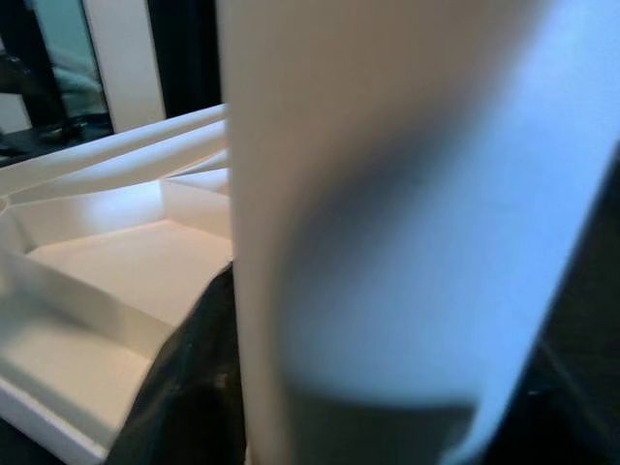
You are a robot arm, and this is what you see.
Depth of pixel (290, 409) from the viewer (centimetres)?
about 6 cm

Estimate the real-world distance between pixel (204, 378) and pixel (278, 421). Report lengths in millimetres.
about 14 mm

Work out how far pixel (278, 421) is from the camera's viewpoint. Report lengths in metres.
about 0.06 m

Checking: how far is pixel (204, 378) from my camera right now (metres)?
about 0.06 m

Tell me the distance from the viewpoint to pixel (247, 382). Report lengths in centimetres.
about 6 cm

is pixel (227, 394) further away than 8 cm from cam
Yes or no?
no

